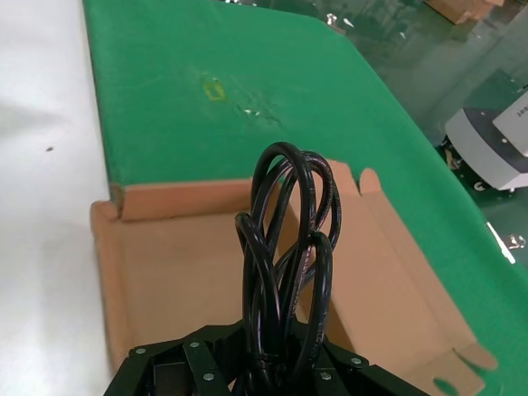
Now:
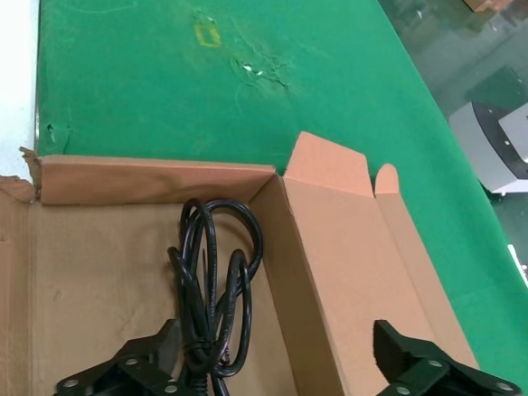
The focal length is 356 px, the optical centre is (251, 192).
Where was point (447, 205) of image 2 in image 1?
[426, 196]
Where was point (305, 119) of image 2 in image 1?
[296, 143]
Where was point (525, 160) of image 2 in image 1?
[526, 154]
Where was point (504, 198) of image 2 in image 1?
[513, 194]
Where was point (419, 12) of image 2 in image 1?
[401, 33]
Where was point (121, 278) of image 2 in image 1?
[179, 265]
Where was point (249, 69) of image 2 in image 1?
[248, 111]
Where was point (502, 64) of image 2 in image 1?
[492, 68]
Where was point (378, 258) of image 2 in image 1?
[367, 240]
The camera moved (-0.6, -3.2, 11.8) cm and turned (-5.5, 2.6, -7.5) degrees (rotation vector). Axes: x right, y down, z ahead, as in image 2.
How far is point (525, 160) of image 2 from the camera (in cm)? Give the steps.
Same point in image 1: (526, 154)
Lens distortion: small
Without the rotation = (526, 154) rotated by (5.5, -2.6, 7.5) degrees = (508, 156)
Disparity in x = 508 - 525 = -17 px
Pixels from centre = 508 - 251 = 257 px
Depth = (focal length * move right - pixels from centre * move ahead) / disparity = (356 * (-0.6) - 257 * 11.8) / (-17) = (-213.6 - 3032.6) / (-17) = -3246.2 / (-17) = 191.0 cm
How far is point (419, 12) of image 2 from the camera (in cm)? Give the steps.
Same point in image 1: (401, 33)
Lens distortion: small
Without the rotation = (401, 33) rotated by (5.5, -2.6, 7.5) degrees = (411, 15)
Disparity in x = 411 - 419 = -8 px, too small to triangulate
Estimated depth: about 328.7 cm
